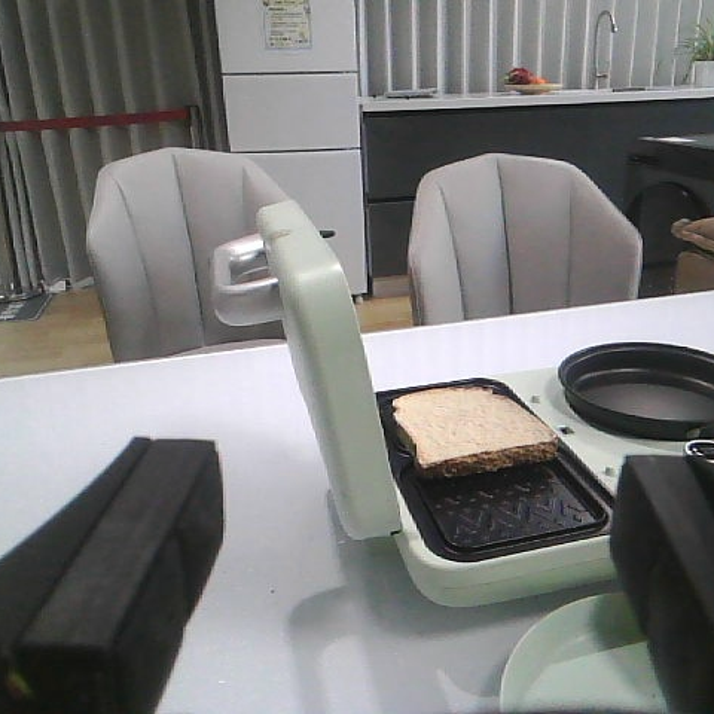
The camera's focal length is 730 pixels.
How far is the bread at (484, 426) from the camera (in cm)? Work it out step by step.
True size ≈ 10.6 cm
Edge pixels: (402, 438), (537, 419)
Size in pixels = √((537 − 402)² + (438 − 419)²) = 136 px
Distance from the camera = focal length × true size / size in pixels = 730 × 10.6 / 136 = 56.9 cm
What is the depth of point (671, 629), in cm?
8.9
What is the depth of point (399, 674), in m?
0.429
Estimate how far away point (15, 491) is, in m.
0.628
